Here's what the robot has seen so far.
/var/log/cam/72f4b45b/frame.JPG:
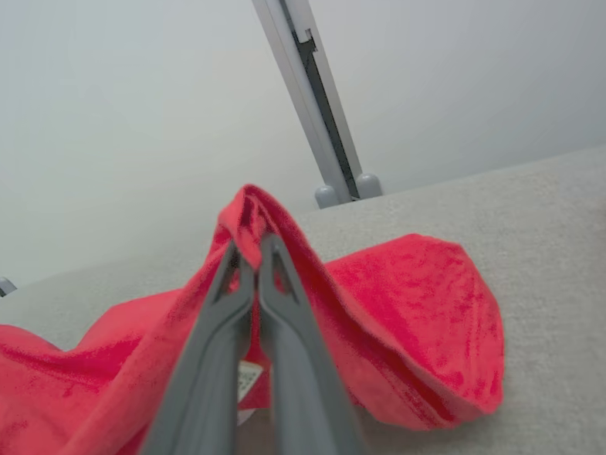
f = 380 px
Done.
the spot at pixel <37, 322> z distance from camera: 17.2 inches
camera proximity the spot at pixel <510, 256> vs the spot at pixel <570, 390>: The spot at pixel <570, 390>
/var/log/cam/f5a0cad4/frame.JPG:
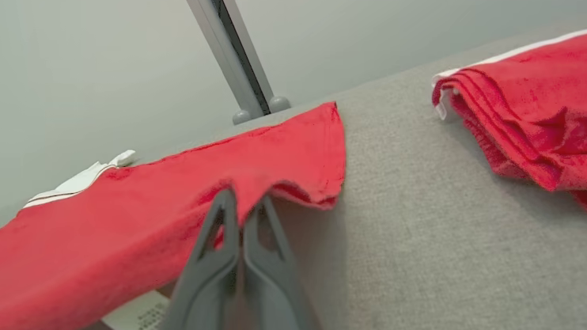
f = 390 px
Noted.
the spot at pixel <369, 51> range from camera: 27.7 inches
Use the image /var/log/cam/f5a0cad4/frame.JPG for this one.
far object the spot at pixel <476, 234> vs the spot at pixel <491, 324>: The spot at pixel <476, 234>
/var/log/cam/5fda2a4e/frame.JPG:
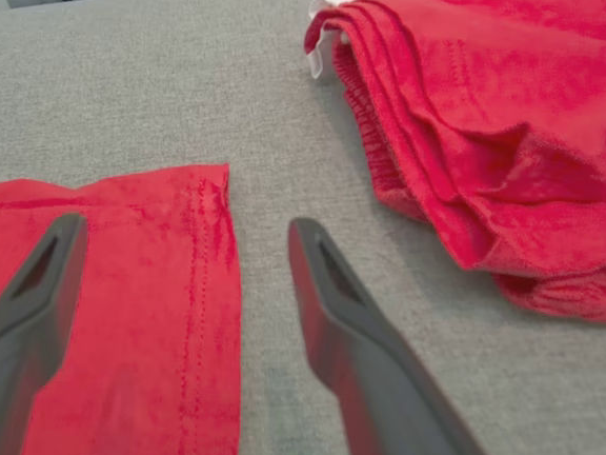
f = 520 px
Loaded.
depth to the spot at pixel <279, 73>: 9.7 inches
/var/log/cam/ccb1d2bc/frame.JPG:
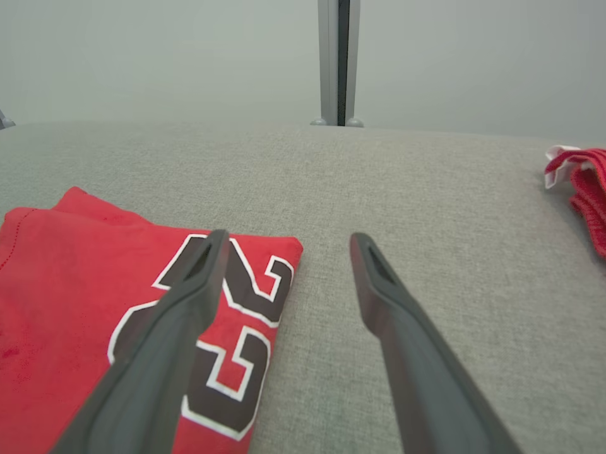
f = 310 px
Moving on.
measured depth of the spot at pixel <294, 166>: 12.0 inches
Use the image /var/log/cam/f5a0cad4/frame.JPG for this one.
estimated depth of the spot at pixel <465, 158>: 11.0 inches
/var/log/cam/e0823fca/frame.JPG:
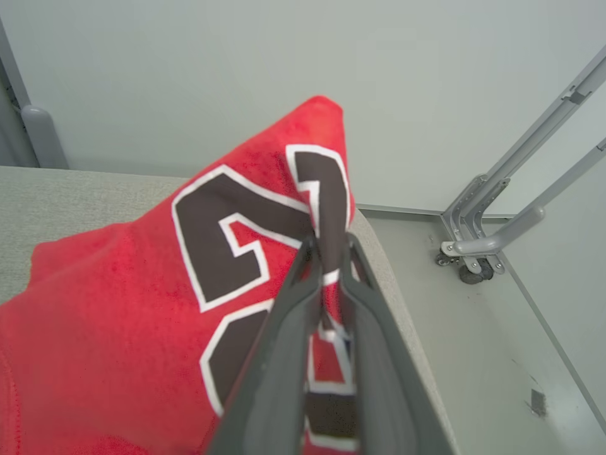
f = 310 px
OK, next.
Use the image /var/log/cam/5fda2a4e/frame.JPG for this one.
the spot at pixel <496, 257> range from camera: 6.0 inches
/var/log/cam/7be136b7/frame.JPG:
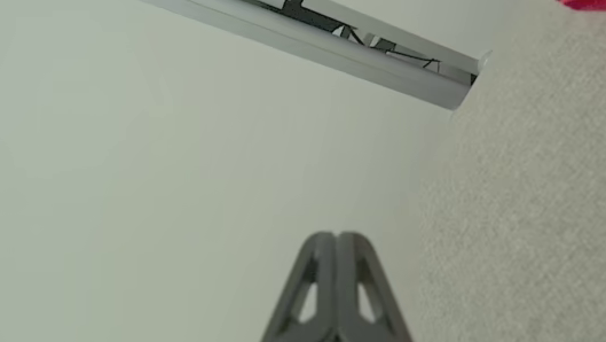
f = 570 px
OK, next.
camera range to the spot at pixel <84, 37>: 27.7 inches
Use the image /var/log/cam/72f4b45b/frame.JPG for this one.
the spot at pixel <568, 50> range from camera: 21.6 inches
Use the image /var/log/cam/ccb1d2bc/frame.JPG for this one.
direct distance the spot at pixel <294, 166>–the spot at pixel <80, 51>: 29.0 inches
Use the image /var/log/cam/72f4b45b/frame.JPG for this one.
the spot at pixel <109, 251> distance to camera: 34.7 inches
